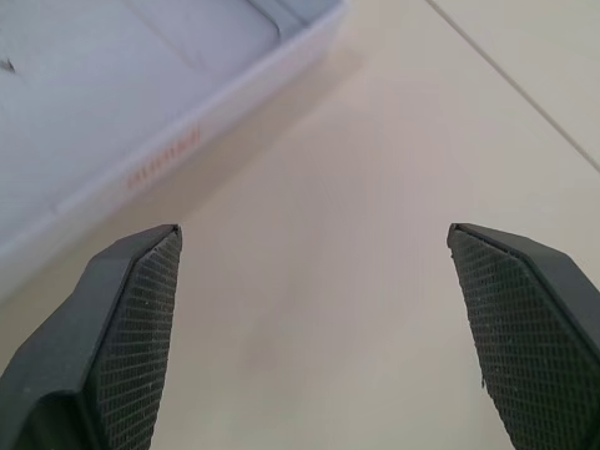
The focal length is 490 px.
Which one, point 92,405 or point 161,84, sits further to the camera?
point 161,84

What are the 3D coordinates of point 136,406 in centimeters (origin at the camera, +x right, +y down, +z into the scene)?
(-2.4, 2.6, 7.1)

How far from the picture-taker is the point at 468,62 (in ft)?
0.795

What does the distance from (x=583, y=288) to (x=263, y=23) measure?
0.583 ft

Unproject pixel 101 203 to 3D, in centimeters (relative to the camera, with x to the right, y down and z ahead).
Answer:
(-5.8, -0.6, 14.1)

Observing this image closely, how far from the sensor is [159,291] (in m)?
0.086

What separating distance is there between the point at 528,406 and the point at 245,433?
0.069m

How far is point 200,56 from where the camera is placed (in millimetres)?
194

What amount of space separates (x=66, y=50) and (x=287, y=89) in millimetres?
87

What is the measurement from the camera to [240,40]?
20.4 centimetres

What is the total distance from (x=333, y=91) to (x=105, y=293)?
161 mm

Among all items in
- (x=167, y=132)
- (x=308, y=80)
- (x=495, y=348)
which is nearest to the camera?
(x=495, y=348)

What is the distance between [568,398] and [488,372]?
0.022 metres

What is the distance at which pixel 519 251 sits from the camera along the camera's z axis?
8.0cm

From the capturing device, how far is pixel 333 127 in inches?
7.88

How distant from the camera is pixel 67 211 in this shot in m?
0.128

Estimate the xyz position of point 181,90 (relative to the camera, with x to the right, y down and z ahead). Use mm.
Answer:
(-45, -52, 184)

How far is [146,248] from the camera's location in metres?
0.081

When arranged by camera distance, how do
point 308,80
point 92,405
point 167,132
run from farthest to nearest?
point 308,80 → point 167,132 → point 92,405

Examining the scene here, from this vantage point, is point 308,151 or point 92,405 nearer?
point 92,405

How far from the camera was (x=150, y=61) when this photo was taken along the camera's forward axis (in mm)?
186

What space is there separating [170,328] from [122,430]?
2.8 cm
